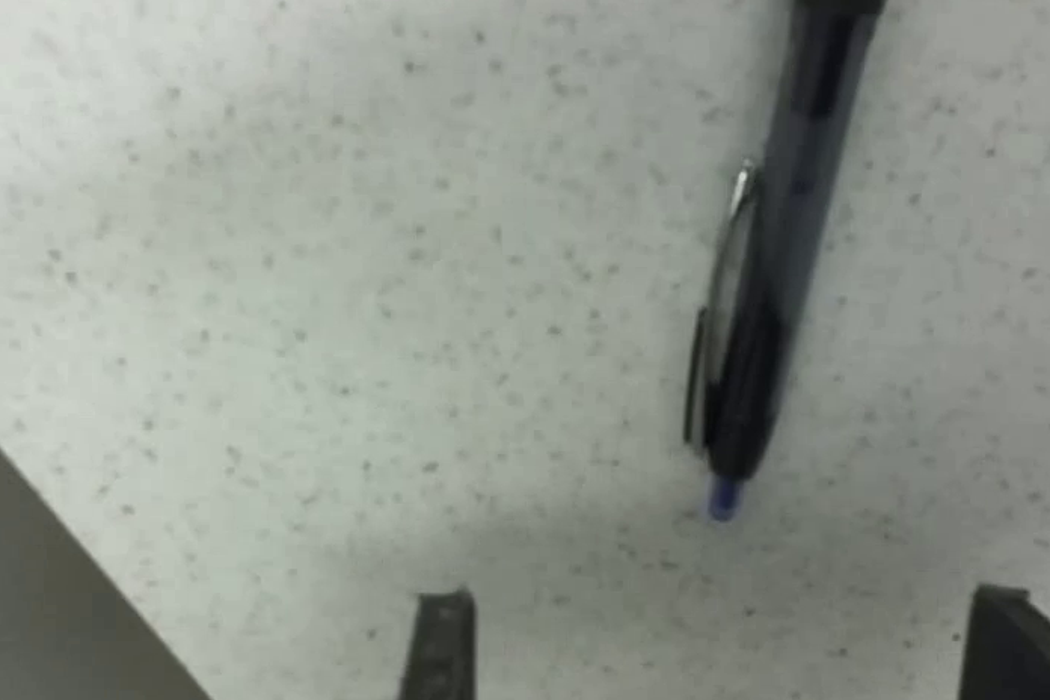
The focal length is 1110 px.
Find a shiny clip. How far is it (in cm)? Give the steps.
Position in the image: (724, 294)
Edges: (689, 444), (744, 163)
Size in the image = sqrt((744 - 689)**2 + (444 - 163)**2) = 286 px
Real size ~ 4.7 cm
Depth = focal length * real size / size in the image = 1110 * 4.7 / 286 = 18.2 cm
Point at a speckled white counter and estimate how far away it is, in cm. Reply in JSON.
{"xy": [441, 314], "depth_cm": 17.5}
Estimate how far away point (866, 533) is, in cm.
19.8
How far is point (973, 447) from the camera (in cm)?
18.7
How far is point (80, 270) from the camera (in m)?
0.17
